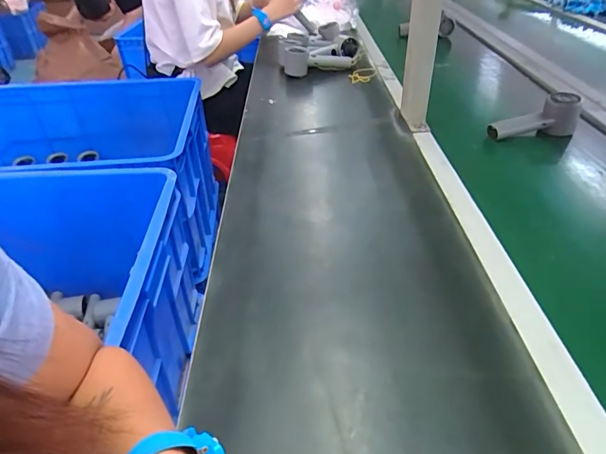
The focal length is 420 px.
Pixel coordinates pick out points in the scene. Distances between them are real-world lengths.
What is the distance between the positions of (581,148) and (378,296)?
510mm

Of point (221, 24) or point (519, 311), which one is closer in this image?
point (519, 311)

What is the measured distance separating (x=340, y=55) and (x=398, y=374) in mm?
861

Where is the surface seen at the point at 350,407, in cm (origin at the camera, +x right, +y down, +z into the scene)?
(3.9, 15.0, 34.6)

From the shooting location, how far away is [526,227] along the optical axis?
0.653 metres

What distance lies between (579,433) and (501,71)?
0.961m

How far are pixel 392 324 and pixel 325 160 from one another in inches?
13.76

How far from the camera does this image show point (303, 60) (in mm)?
992

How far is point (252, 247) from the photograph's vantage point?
51.8cm

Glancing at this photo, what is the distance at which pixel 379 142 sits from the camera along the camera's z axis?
71.2cm

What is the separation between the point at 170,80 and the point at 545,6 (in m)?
1.489

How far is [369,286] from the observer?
1.496 feet

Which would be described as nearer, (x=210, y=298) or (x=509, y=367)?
(x=509, y=367)

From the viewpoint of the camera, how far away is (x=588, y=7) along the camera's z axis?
1.429 meters

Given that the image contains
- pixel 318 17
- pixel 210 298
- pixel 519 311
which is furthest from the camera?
pixel 318 17

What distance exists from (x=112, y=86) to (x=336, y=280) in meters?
1.053

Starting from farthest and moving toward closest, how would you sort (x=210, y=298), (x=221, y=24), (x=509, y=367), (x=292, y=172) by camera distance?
(x=221, y=24) → (x=292, y=172) → (x=210, y=298) → (x=509, y=367)

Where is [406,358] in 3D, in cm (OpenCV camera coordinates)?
(9.5, 12.1, 38.1)

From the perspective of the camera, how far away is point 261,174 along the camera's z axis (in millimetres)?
660

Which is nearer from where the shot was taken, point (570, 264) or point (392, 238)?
point (392, 238)

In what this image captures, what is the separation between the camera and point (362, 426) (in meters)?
0.333

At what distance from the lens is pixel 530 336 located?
379 millimetres

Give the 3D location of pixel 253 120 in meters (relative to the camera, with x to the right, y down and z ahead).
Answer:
(-0.098, -0.215, 0.856)
